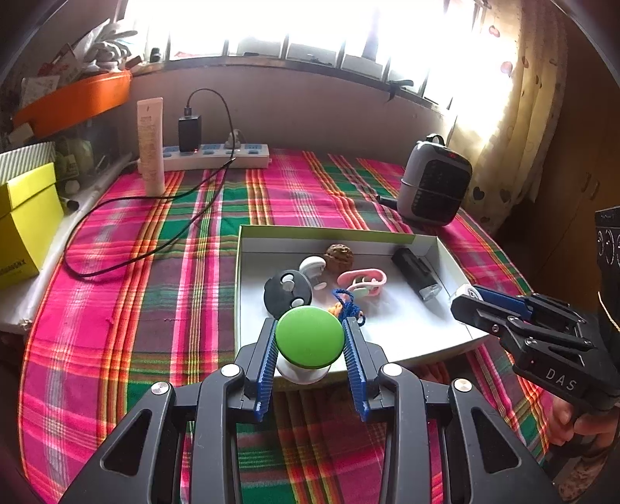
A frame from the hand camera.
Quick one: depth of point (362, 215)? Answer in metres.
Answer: Maybe 0.346 metres.
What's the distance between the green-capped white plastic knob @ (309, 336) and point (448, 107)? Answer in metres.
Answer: Roughly 0.859 metres in a straight line.
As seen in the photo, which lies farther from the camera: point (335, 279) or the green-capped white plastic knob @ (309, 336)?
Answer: Point (335, 279).
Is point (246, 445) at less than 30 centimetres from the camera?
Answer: Yes
